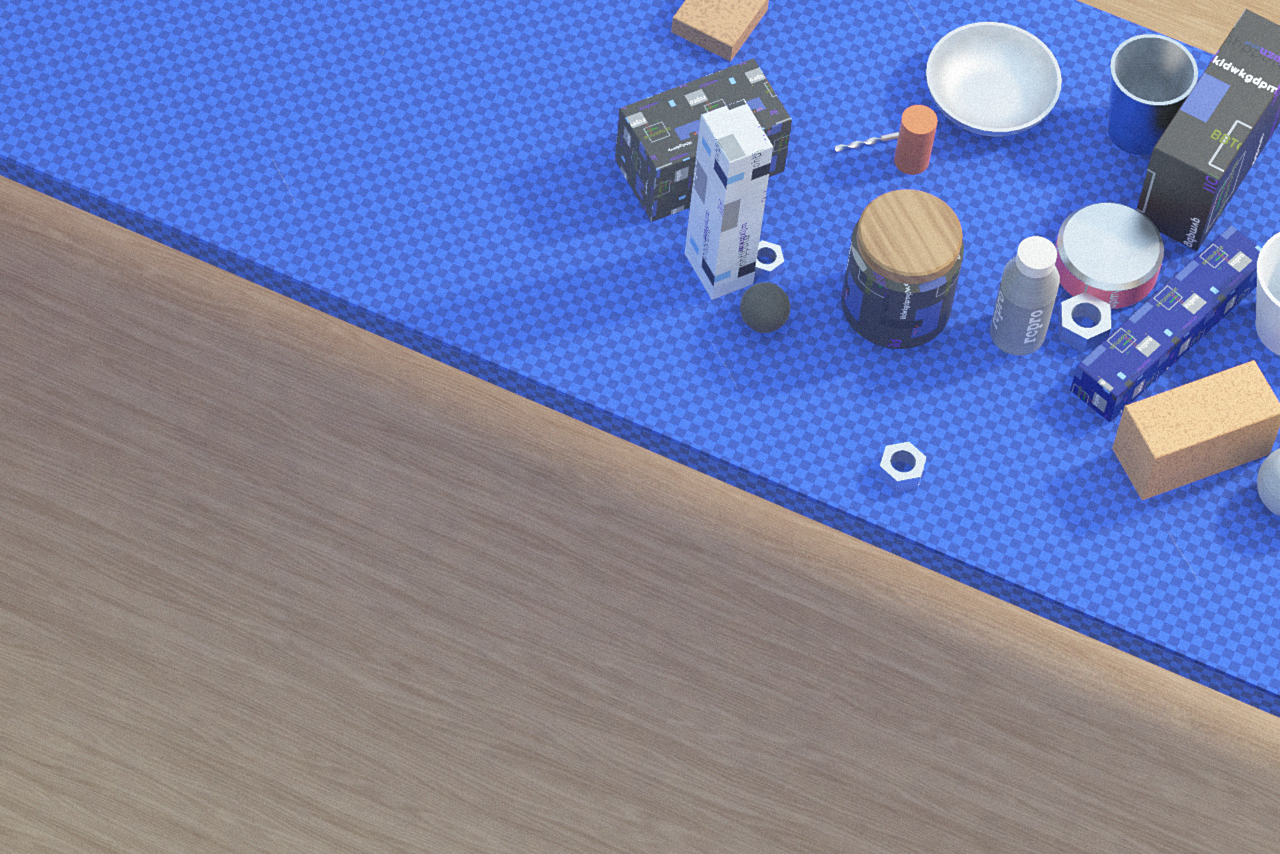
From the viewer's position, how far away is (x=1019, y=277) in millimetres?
3188

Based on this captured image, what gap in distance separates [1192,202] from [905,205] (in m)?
0.24

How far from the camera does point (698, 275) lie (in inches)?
129.16

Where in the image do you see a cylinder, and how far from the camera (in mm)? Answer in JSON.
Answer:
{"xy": [915, 139], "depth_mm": 3305}

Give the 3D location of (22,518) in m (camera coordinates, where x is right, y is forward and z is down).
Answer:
(-0.572, 3.832, 0.085)

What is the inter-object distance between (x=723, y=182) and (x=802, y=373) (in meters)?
0.19

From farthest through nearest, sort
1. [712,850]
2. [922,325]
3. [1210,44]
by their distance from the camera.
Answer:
[1210,44], [712,850], [922,325]

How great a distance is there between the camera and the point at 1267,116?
3.31 metres

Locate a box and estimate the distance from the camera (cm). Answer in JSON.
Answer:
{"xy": [728, 198], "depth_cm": 315.4}

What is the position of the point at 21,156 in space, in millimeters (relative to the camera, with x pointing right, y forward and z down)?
(-494, 3307, -216)

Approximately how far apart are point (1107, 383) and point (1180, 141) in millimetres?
207

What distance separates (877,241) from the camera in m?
3.18

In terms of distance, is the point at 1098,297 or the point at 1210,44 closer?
the point at 1098,297

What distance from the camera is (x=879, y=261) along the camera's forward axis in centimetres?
317.2

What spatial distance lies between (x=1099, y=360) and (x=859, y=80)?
1.119 ft

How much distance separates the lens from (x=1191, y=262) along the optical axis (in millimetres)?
3271

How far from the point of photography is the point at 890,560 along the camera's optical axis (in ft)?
12.67

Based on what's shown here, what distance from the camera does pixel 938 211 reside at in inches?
125.97

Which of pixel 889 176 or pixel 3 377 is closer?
pixel 889 176
